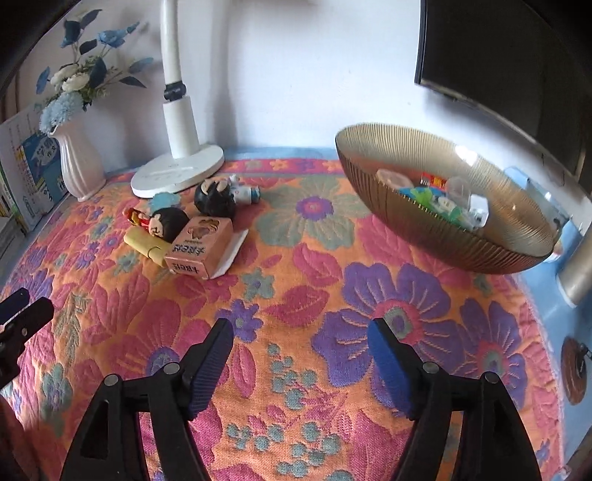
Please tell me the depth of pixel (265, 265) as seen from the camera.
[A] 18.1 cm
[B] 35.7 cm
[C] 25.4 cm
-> A
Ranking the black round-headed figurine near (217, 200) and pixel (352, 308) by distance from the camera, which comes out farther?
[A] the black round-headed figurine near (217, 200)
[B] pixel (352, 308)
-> A
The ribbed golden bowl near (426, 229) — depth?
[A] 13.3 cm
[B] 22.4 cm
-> A
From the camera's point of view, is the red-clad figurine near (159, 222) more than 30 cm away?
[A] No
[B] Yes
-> A
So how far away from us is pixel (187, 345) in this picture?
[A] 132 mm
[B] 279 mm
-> A
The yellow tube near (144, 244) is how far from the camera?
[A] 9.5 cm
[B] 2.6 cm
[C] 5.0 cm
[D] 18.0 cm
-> D
